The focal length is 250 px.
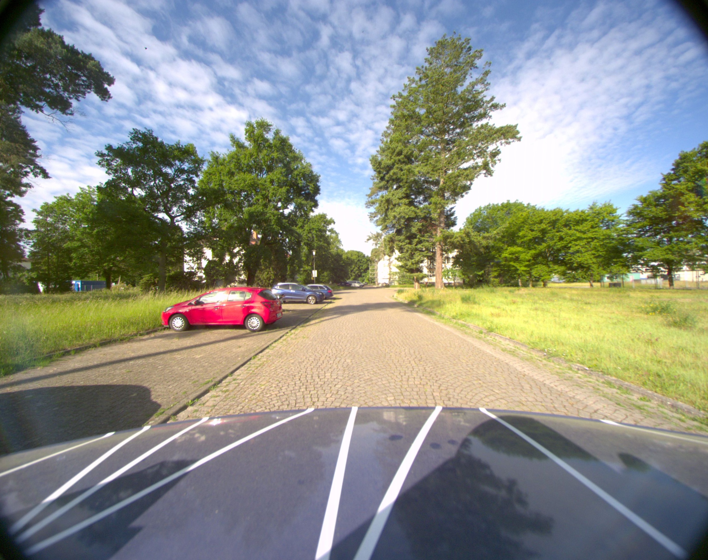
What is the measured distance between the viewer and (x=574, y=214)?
1202 inches

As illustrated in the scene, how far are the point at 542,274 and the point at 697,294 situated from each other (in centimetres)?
1518

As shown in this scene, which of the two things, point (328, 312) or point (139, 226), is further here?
point (139, 226)

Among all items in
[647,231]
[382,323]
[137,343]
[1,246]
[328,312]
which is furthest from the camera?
[1,246]

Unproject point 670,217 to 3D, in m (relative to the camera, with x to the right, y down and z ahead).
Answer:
(25.72, -5.33, 20.28)

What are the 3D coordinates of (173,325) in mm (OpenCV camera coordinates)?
(-5997, 1394, 8192)

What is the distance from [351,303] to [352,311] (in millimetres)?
4954

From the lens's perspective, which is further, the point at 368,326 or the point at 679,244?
the point at 679,244

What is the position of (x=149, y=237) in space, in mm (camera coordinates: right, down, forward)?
(-22743, -4990, 27450)

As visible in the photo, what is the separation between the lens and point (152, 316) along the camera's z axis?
9109mm

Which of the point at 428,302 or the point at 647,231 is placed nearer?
the point at 428,302

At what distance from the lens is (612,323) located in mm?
8693

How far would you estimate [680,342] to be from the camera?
6090mm

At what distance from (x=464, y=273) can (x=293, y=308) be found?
20872mm

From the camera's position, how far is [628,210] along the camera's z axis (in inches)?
919

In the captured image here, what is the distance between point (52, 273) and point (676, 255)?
225 feet

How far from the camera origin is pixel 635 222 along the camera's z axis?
77.3ft

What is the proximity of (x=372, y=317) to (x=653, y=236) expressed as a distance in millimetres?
28164

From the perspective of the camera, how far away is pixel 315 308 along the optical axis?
16876mm

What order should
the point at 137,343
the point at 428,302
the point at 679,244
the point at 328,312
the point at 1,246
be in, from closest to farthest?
the point at 137,343, the point at 328,312, the point at 428,302, the point at 679,244, the point at 1,246

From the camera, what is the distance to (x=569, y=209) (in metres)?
32.0

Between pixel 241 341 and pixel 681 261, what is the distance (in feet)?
113

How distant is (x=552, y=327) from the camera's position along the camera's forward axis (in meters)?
7.92
